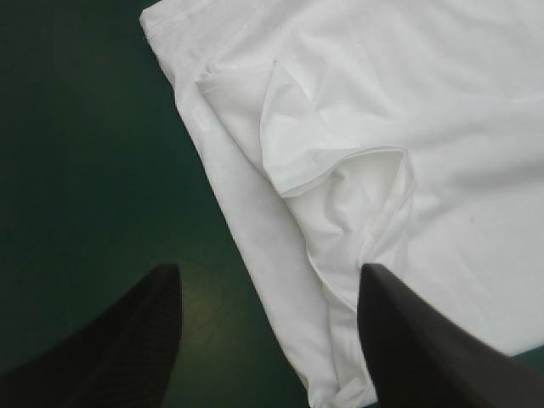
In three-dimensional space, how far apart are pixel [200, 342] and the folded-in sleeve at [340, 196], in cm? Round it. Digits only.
15
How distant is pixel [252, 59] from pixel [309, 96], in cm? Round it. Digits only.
5
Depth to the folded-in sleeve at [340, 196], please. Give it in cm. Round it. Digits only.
28
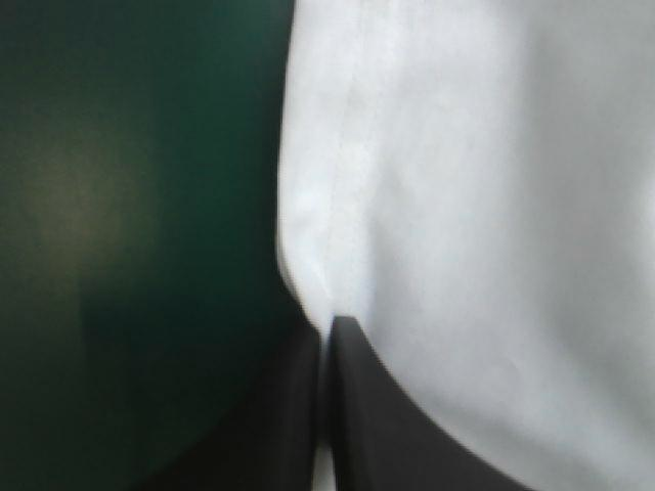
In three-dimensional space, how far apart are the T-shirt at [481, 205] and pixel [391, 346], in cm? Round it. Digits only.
4
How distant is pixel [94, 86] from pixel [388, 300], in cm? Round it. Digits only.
8
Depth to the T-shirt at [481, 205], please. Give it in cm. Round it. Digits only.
12
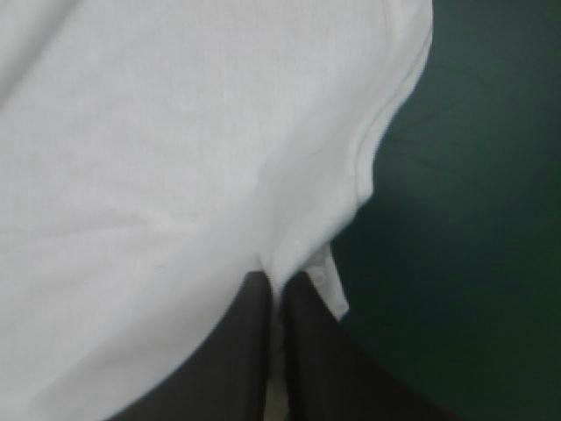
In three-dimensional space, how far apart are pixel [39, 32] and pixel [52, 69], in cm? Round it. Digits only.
2
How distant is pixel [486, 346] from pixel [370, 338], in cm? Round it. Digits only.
6
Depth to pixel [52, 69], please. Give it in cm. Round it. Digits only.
23
